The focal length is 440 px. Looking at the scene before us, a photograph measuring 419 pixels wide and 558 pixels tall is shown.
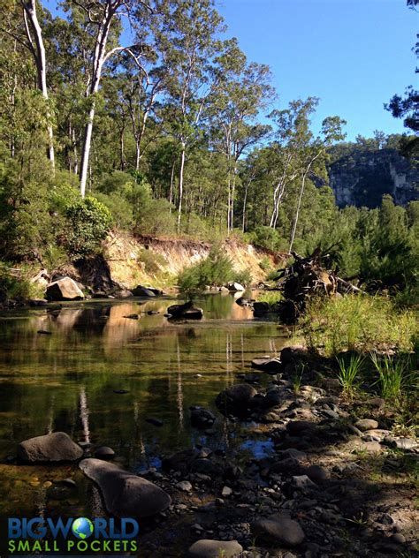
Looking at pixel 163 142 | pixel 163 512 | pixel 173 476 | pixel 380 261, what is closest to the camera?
pixel 163 512

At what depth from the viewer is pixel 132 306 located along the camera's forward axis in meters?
18.7

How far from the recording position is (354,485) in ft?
11.6

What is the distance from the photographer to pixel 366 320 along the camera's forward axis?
7.95 meters

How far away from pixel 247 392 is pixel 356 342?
2.93m

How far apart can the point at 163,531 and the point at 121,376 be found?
14.3 ft

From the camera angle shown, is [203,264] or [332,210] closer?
[203,264]

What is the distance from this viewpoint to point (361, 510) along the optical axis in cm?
316

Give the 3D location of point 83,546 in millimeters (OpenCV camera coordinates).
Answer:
(-840, 1790, 2916)

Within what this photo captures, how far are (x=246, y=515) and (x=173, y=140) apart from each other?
129ft

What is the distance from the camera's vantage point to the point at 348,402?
5746mm

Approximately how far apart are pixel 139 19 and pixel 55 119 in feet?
39.6

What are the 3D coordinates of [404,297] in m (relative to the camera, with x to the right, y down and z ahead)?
(4.76, 0.46, 10.66)

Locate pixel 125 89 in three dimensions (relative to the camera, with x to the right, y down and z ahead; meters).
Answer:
(-7.64, -17.34, 39.97)

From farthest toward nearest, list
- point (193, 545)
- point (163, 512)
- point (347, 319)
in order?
1. point (347, 319)
2. point (163, 512)
3. point (193, 545)

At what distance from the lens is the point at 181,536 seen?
9.70ft

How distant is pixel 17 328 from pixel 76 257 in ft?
38.3

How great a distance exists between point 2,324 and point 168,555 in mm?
11335

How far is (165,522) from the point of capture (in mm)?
3139

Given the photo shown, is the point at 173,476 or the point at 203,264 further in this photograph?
the point at 203,264

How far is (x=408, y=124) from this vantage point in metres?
17.8

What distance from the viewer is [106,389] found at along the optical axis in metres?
6.46
